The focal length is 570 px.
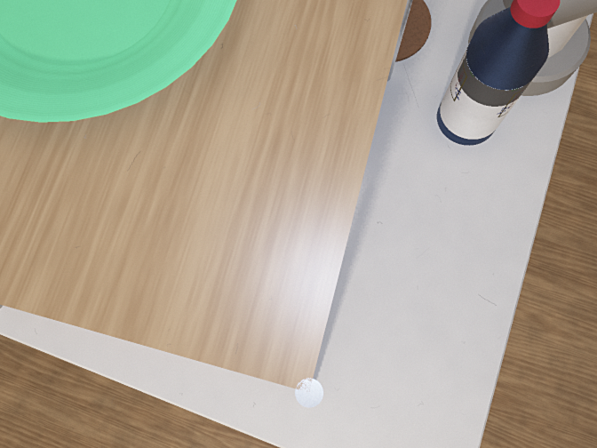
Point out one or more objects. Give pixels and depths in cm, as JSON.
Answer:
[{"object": "bottle", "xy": [496, 70], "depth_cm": 45.3}]

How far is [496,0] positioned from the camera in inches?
22.98

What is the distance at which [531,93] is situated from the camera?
0.583 metres

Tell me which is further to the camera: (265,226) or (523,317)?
(523,317)

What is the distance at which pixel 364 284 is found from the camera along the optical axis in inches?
21.20

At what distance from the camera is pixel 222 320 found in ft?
0.823

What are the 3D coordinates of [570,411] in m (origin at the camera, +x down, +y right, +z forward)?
(0.422, 0.614, 1.306)

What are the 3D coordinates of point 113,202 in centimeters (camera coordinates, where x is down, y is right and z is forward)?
(-1.0, -8.8, 26.7)

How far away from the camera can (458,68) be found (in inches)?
19.88

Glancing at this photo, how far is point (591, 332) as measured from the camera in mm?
1355

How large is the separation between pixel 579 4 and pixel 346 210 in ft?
1.091

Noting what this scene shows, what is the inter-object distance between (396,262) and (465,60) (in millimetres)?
190

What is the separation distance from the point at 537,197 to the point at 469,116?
4.42 inches

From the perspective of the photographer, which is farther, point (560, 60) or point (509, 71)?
point (560, 60)

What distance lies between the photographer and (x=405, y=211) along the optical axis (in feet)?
1.832

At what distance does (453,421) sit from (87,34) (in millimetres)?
423

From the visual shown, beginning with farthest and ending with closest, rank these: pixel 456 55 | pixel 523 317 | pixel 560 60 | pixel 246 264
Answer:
1. pixel 523 317
2. pixel 456 55
3. pixel 560 60
4. pixel 246 264

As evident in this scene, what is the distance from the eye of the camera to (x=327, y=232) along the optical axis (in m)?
0.262
